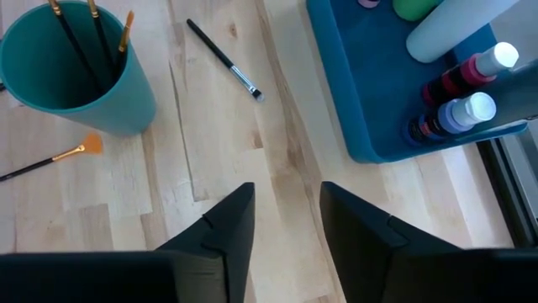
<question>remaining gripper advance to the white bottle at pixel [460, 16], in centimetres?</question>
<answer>~22.3 cm</answer>
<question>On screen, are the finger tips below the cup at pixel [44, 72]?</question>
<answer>yes</answer>
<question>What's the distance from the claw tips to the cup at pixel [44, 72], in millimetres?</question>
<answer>~233 mm</answer>
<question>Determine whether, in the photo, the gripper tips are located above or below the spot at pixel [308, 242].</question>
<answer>above</answer>
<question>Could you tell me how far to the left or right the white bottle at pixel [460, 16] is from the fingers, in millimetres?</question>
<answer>right by 193 mm</answer>
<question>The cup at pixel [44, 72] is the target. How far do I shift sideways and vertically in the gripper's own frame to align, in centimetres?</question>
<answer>left by 19.0 cm, up by 3.7 cm</answer>
